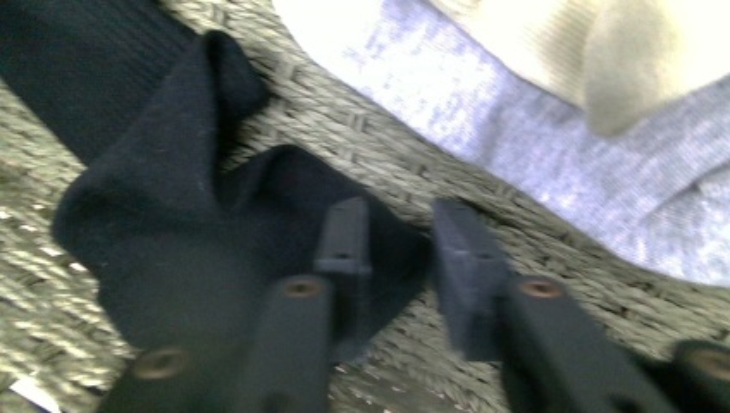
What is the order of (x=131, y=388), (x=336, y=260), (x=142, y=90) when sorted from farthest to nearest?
(x=142, y=90) > (x=336, y=260) > (x=131, y=388)

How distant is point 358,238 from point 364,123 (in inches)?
1.67

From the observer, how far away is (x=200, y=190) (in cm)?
9.6

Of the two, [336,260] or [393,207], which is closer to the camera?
[336,260]

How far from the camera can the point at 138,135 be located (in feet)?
0.299

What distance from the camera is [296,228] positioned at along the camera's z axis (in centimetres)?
10.1

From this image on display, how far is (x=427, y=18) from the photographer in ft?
0.290

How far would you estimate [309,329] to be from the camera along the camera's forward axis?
6.0cm

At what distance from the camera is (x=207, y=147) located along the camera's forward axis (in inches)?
3.53

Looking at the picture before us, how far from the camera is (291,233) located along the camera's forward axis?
100mm

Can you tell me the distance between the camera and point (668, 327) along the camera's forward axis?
10.8 centimetres

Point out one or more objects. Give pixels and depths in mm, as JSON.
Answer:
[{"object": "cream sock", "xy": [620, 59], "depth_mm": 62}, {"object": "grey sock", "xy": [551, 129], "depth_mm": 93}]

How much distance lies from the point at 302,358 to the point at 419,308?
0.270 feet

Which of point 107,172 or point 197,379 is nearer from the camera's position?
point 197,379

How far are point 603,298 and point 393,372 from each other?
0.264 feet

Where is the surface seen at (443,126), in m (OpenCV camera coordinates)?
(0.021, -0.020, 0.097)

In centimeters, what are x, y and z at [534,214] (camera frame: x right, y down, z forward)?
(4.9, 0.3, 10.7)

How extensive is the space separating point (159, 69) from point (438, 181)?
0.300ft
